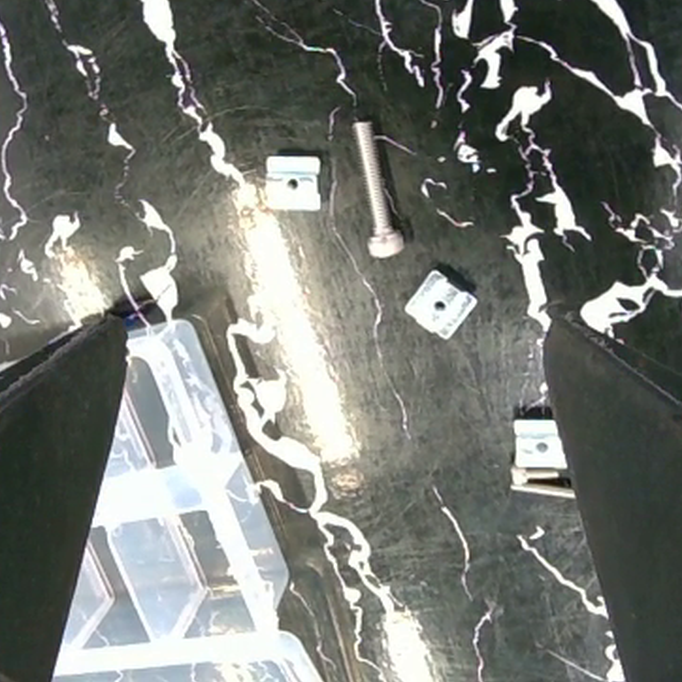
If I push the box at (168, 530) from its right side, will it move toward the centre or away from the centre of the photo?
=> away from the centre
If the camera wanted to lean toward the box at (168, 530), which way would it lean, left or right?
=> left
